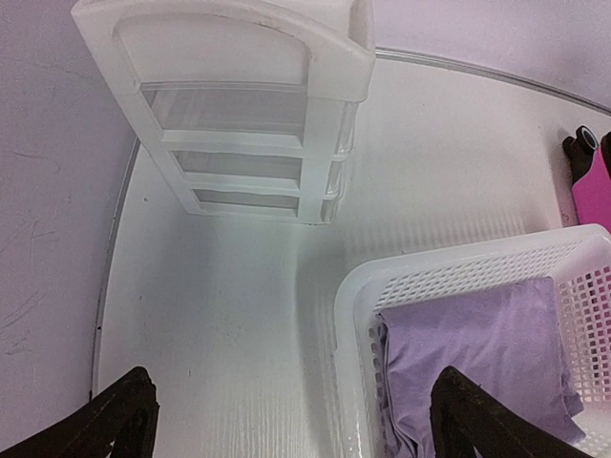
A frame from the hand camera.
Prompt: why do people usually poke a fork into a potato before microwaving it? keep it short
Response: to let the steam escape

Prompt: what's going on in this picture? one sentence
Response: a gripper is over a white surface with a white plastic basket holding a purple cloth, a white slotted container at the top and part of a bright pink object at the right edge.

Prompt: Where along the depth axis is the basket near [458, 277], counting from the camera? A rough figure will do.
Response: Approximately 27 cm.

Prompt: I need the actual distance from the spot at [335, 213] to the basket near [458, 277], not the on-screen one. A rough figure will do.
Response: Approximately 15 cm.

Prompt: What is the true 3D distance from the spot at [331, 408] to the spot at [493, 355]? A rough figure will do.
Response: roughly 18 cm

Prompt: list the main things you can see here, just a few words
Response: white basket, folded purple cloth, white slotted container, pink object, gripper fingers

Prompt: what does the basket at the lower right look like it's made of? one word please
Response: plastic

